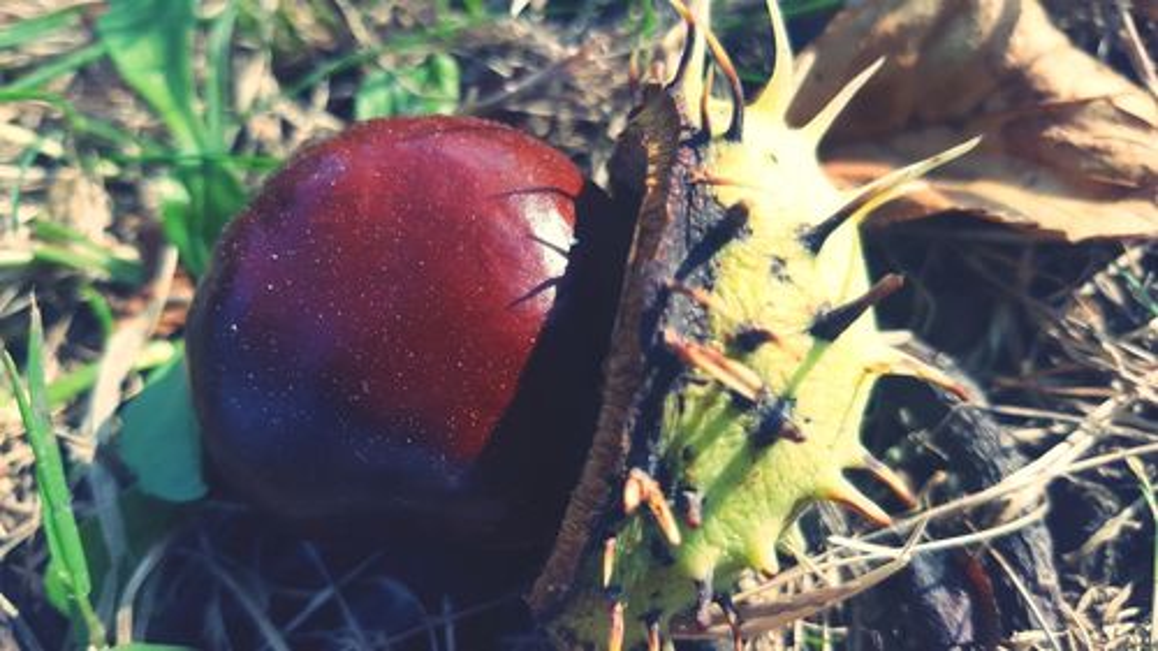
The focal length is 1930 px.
Q1. From this vantage point, how far off is the horse chestnut @ 411,332? (in millimetres) A rough figure will do. Leave out the unit.
A1. 135

Q2. Which object lies further away from the lens, point 939,462 or point 679,244?
A2. point 939,462

Q3. What distance is point 1052,218 from the camera at? (in millimetres) A rough figure will do. Leave out the unit.
A3. 161

